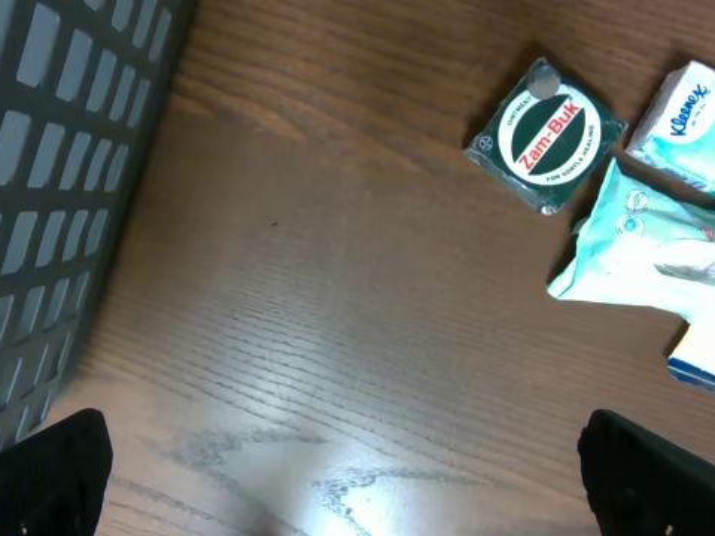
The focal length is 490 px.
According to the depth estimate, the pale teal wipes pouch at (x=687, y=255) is 26cm from the camera.
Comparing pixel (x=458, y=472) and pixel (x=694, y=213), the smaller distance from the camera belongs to pixel (x=694, y=213).
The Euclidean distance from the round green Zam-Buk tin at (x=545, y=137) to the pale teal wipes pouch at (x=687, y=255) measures 10cm.
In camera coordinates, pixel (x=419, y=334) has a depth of 31cm.
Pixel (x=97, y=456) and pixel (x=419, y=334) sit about 23cm from each other.
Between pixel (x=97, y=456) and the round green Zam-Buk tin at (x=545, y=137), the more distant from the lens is the round green Zam-Buk tin at (x=545, y=137).
